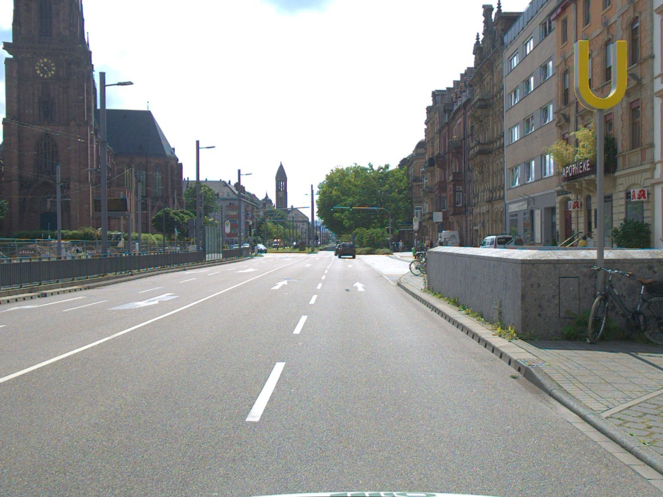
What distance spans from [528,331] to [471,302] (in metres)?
4.29

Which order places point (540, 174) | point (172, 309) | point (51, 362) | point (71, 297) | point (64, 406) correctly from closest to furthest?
point (64, 406)
point (51, 362)
point (172, 309)
point (71, 297)
point (540, 174)

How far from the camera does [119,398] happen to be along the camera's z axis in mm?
6755

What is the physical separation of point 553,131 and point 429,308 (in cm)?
3038

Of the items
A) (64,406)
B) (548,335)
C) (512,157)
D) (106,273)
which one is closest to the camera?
(64,406)

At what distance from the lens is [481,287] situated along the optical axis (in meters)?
13.6

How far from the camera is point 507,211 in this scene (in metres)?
55.3

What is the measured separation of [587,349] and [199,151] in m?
44.1

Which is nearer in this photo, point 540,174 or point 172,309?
point 172,309

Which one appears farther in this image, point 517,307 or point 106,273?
point 106,273

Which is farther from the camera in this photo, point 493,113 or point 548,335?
point 493,113

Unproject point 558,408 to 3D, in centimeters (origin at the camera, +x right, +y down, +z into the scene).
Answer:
(222, 149, 649)

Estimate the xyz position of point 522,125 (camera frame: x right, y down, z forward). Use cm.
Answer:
(1455, -895, 5057)

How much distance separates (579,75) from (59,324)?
10667mm

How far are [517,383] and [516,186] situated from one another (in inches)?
1850

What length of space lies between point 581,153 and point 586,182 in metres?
1.67

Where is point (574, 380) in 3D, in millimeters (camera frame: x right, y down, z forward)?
(2683, 1390, 7316)

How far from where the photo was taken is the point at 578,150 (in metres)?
34.3

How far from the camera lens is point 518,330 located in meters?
10.7

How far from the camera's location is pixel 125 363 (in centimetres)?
864

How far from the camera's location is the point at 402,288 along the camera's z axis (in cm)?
2418

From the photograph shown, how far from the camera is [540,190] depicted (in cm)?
4616

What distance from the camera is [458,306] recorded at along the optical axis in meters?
15.7
